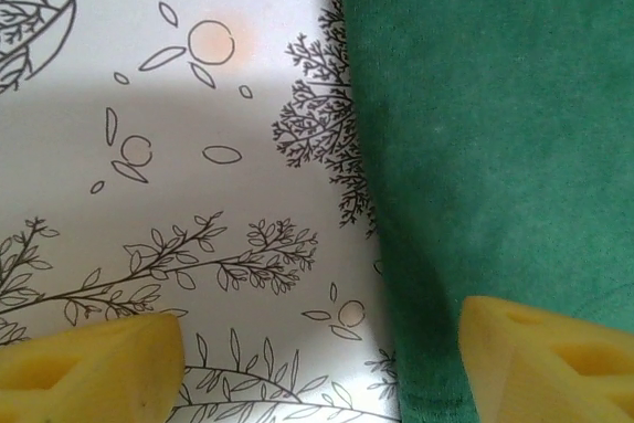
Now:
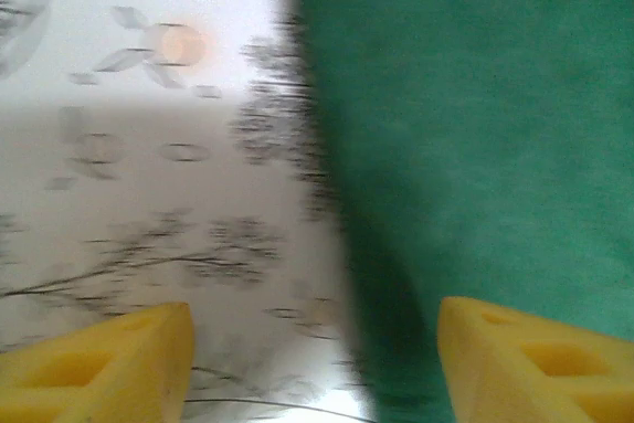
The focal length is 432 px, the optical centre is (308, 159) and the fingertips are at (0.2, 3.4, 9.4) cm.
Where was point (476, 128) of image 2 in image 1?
[514, 131]
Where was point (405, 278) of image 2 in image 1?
[437, 281]
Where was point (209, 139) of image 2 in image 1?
[245, 140]
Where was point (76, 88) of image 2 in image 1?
[115, 87]
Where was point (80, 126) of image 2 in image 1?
[119, 126]
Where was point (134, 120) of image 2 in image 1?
[172, 120]
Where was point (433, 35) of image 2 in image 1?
[476, 36]
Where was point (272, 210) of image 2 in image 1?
[306, 213]
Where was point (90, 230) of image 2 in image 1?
[126, 233]
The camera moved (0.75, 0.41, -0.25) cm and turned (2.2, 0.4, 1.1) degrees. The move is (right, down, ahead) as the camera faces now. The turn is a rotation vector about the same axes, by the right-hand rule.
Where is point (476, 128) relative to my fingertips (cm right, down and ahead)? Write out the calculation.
Same point in image 1: (514, 131)
Lens distortion: small
Corrected for the turn = (514, 131) rotated by (-2.2, -0.4, -1.1) degrees = (510, 144)
Parallax in x = 510 - 476 = 34 px
Pixels from centre = 510 - 308 = 202 px
Depth = (focal length * move right - pixels from centre * move ahead) / parallax = (432 * 0.75 - 202 * (-0.25)) / 34 = (324 - (-50.5)) / 34 = 374.5 / 34 = 11.0 cm
Right of the camera = (x - centre x) * depth / focal length = (476 - 308) * 11.0 / 432 = 4.3 cm
Down from the camera = (y - centre y) * depth / focal length = (128 - 159) * 11.0 / 432 = -0.8 cm
Offset = (right, down, depth) - fingertips = (4.3, -0.8, 11.0) - (0.2, 3.4, 9.4) = (4.1, -4.2, 1.6) cm
Is that point where the fingertips would close? no
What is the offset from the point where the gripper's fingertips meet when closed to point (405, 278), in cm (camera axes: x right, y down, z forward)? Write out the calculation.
Same point in image 1: (437, 281)
Lens distortion: small
Corrected for the turn = (437, 281) rotated by (-2.2, -0.4, -1.1) degrees = (438, 296)
Parallax in x = 438 - 405 = 33 px
Pixels from centre = 438 - 308 = 130 px
Depth = (focal length * move right - pixels from centre * move ahead) / parallax = (432 * 0.75 - 130 * (-0.25)) / 33 = (324 - (-32.5)) / 33 = 356.5 / 33 = 10.8 cm
Right of the camera = (x - centre x) * depth / focal length = (405 - 308) * 10.8 / 432 = 2.4 cm
Down from the camera = (y - centre y) * depth / focal length = (278 - 159) * 10.8 / 432 = 3.0 cm
Offset = (right, down, depth) - fingertips = (2.4, 3.0, 10.8) - (0.2, 3.4, 9.4) = (2.2, -0.4, 1.4) cm
Is that point where the fingertips would close? maybe
